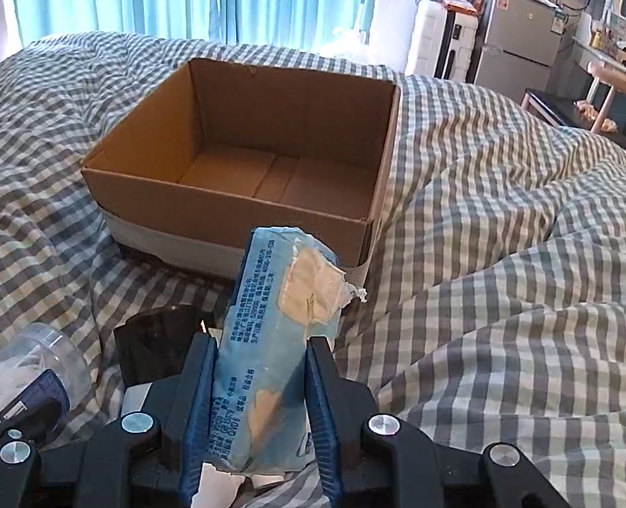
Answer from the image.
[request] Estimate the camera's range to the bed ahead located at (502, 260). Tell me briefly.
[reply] The camera sees the bed ahead located at (502, 260) at a depth of 0.337 meters.
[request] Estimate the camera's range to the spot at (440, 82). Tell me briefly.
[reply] The camera sees the spot at (440, 82) at a depth of 0.593 meters.
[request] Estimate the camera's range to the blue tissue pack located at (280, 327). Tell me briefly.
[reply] The camera sees the blue tissue pack located at (280, 327) at a depth of 0.108 meters.
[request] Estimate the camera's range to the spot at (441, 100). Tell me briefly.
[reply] The camera sees the spot at (441, 100) at a depth of 0.546 meters.
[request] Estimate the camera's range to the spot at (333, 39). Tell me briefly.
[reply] The camera sees the spot at (333, 39) at a depth of 2.228 meters.
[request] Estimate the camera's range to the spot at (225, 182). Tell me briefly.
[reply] The camera sees the spot at (225, 182) at a depth of 0.411 meters.
